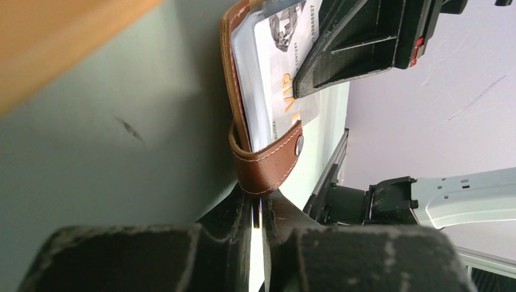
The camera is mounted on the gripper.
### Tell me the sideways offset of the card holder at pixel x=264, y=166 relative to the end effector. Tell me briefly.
0.003 m to the right, roughly.

